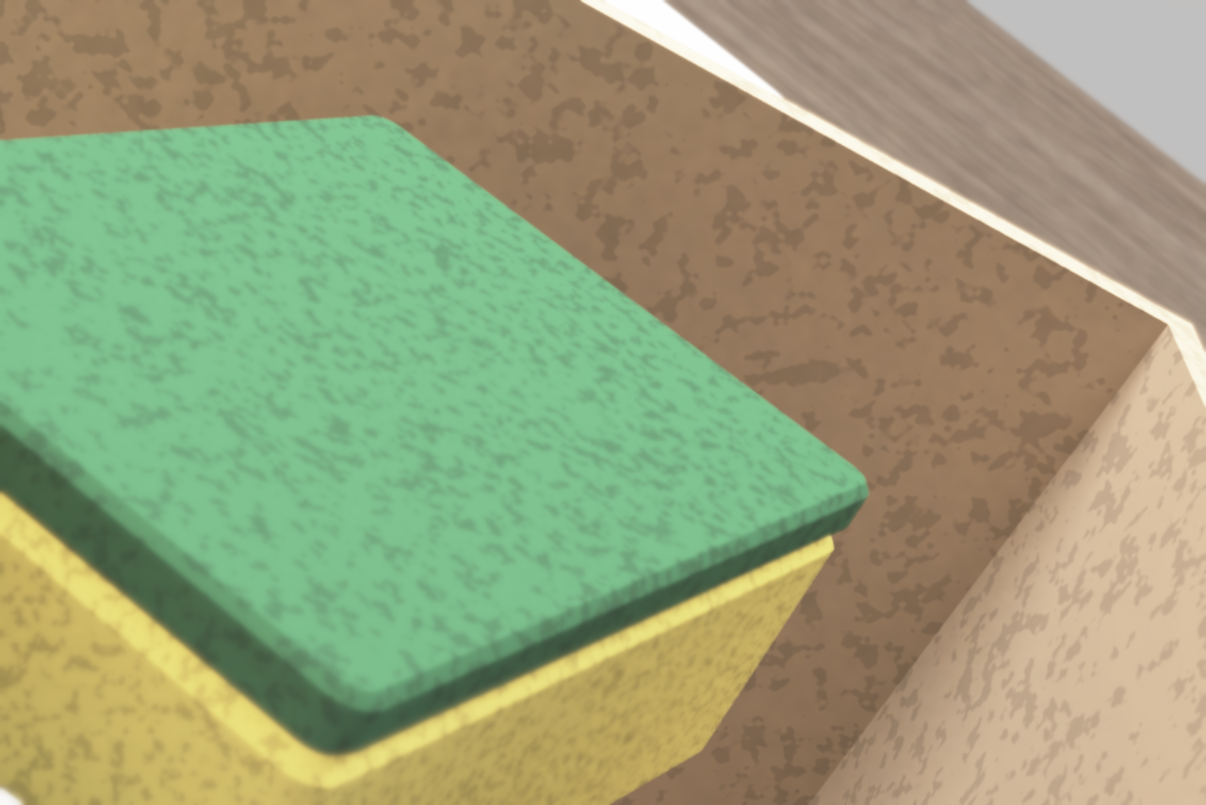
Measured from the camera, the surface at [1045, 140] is 438.2 cm away.
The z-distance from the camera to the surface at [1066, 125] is 452.4 cm.
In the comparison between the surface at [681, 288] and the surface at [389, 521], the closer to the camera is the surface at [389, 521].
